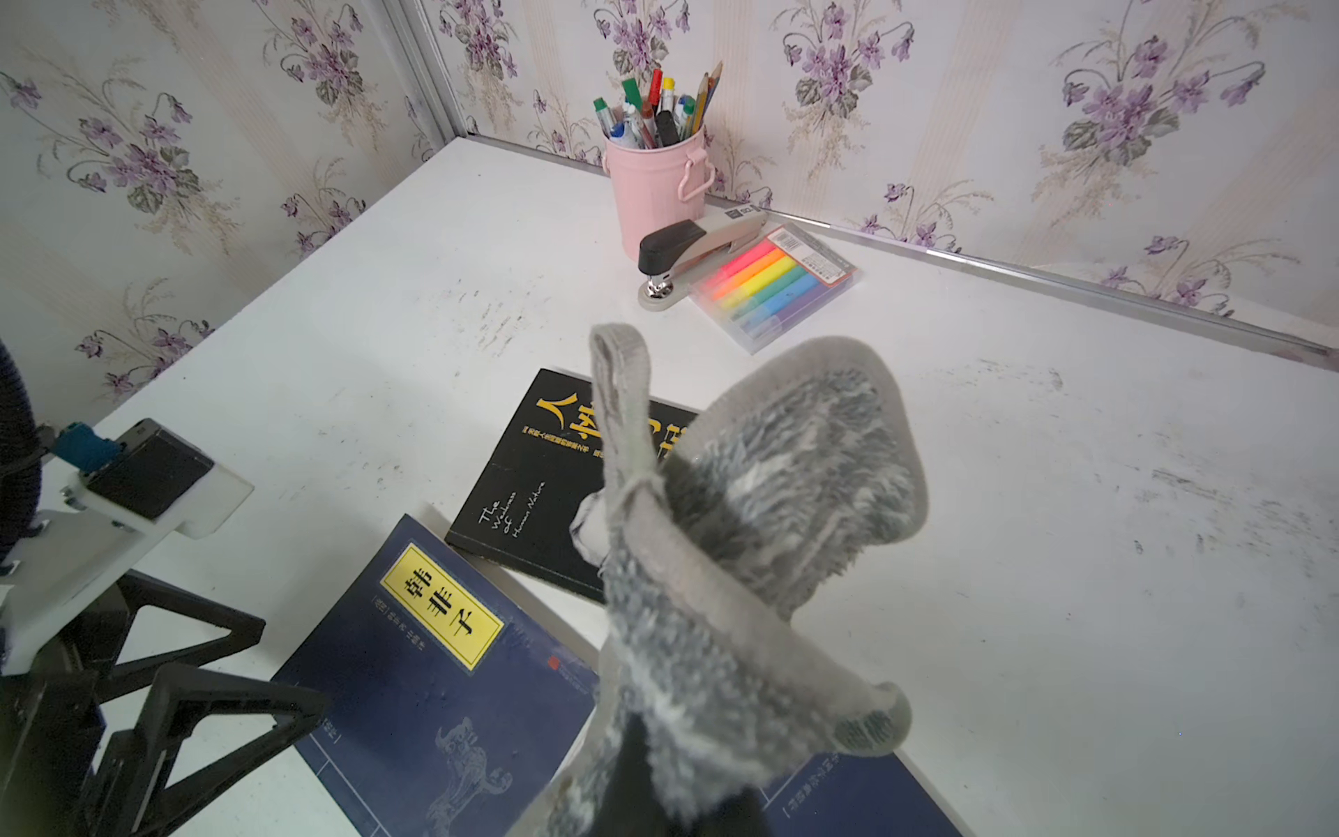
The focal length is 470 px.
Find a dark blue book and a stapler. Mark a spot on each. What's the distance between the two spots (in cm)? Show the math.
Dark blue book: pixel (462, 699), depth ≈ 28.7 cm
Stapler: pixel (676, 254), depth ≈ 43.7 cm
Difference across the image ≈ 33.1 cm
Depth difference = 43.7 - 28.7 = 15.0 cm
Distance = sqrt(difference across the image^2 + depth difference^2) = sqrt(33.1^2 + 15.0^2) = 36.3 cm
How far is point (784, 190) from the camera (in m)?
0.539
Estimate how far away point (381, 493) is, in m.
0.377
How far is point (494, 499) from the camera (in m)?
0.353
